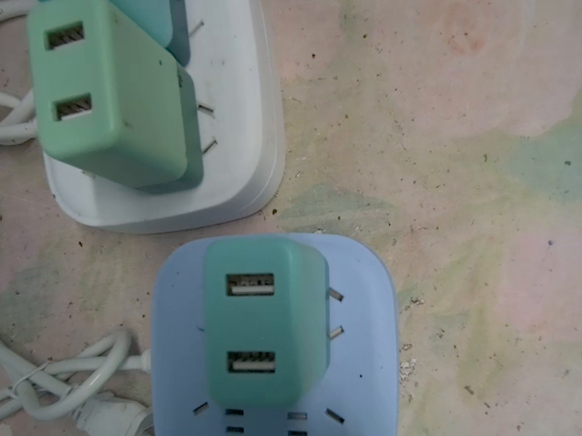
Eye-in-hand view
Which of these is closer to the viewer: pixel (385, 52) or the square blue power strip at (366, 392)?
The square blue power strip at (366, 392).
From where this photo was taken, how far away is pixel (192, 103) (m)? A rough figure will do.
Approx. 0.15 m.
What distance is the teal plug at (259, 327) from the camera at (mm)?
Approx. 91 mm.
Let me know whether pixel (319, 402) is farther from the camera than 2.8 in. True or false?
True.
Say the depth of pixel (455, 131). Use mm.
Approx. 156 mm.
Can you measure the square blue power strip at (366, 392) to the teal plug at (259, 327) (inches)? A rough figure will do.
Approx. 2 in.
